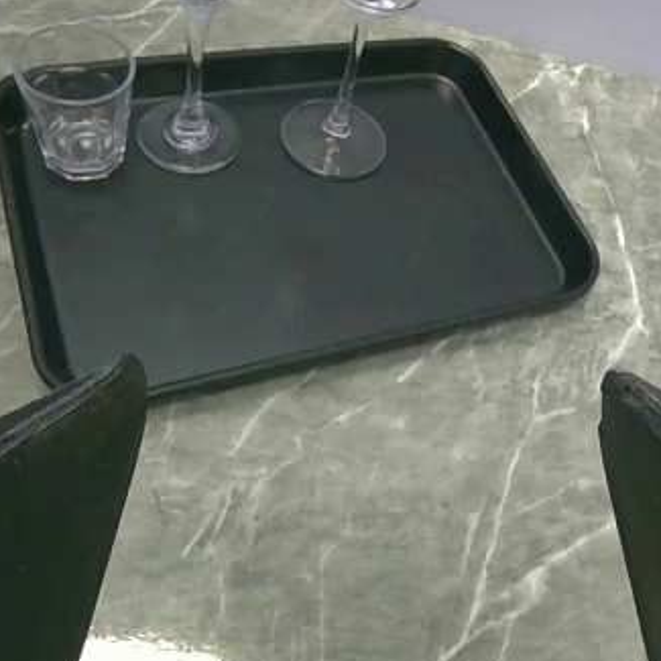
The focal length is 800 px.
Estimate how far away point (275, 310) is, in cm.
46.4
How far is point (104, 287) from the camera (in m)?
0.45
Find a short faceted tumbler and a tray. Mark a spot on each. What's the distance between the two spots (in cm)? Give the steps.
Short faceted tumbler: pixel (72, 70), depth ≈ 46.0 cm
Tray: pixel (257, 269), depth ≈ 47.7 cm
Difference across the image ≈ 15.6 cm
Depth difference = 47.7 − 46.0 = 1.7 cm
Distance = √(difference across the image² + depth difference²) = √(15.6² + 1.7²) = 15.7 cm
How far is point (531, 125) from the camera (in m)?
0.61
